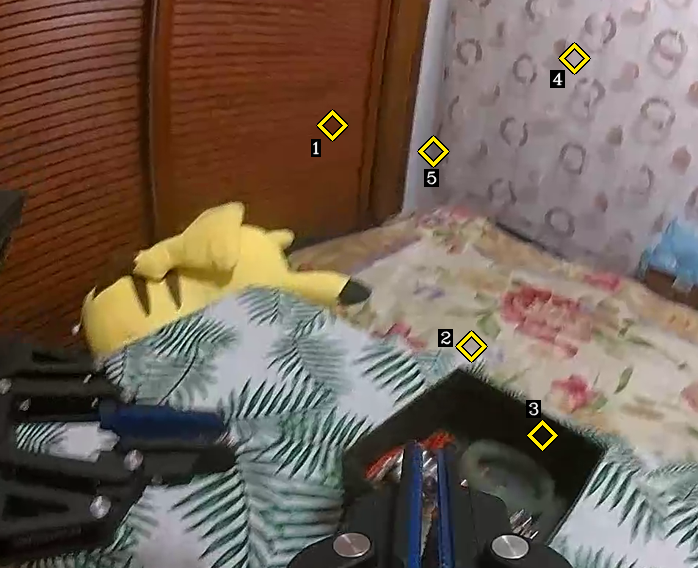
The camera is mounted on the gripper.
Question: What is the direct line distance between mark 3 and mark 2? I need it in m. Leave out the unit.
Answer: 0.66

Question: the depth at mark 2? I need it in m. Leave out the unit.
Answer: 0.93

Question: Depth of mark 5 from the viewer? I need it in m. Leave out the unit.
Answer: 2.36

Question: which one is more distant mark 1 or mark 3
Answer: mark 1

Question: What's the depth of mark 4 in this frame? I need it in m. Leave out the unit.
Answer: 1.67

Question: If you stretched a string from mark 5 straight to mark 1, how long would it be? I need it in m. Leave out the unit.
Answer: 1.23

